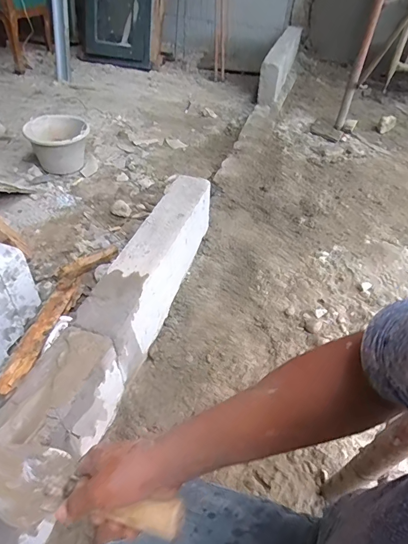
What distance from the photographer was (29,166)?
154.7 centimetres

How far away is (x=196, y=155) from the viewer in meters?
1.658

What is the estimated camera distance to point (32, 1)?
2.252 m

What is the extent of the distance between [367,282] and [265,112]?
1.247 m

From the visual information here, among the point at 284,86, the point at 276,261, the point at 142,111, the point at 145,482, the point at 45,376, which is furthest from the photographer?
the point at 284,86

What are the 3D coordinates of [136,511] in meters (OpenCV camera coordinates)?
(-0.067, 0.240, 0.374)

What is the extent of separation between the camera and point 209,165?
1.591 meters

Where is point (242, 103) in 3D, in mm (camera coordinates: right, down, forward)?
(229, -1009, 2233)

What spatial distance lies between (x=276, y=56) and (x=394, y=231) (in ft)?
4.510

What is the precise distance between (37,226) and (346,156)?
1.427m

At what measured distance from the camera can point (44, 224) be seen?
127.1 cm

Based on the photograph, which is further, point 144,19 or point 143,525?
point 144,19

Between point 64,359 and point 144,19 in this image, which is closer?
point 64,359

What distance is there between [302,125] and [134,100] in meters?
0.963

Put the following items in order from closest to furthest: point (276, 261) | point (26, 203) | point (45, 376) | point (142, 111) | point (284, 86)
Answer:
point (45, 376)
point (276, 261)
point (26, 203)
point (142, 111)
point (284, 86)

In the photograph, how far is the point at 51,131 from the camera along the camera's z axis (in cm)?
154.1

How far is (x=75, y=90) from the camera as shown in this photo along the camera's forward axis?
2.167 m

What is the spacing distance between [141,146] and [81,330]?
47.71 inches

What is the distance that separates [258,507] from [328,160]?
1604 mm

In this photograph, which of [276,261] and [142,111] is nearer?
[276,261]

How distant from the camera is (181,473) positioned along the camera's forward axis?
0.357 metres

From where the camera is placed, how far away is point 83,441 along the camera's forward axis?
2.269 ft

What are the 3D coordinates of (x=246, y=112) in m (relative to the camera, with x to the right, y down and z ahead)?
(0.234, -0.887, 2.073)
